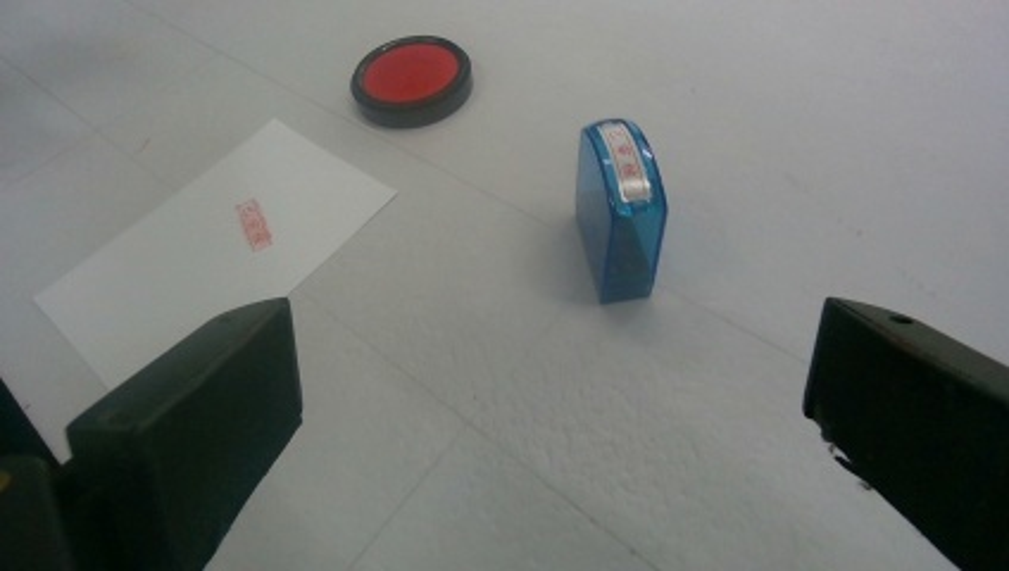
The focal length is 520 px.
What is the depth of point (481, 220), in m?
0.244
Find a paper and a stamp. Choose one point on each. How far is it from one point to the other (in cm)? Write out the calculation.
Paper: pixel (229, 243), depth: about 25.3 cm
Stamp: pixel (251, 212), depth: about 26.3 cm
Difference across the image: about 1.8 cm
Depth difference = 26.3 - 25.3 = 1.0 cm
Distance = sqrt(difference across the image^2 + depth difference^2) = sqrt(1.8^2 + 1.0^2) = 2.1 cm
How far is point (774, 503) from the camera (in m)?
0.167
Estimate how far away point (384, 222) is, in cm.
25.0
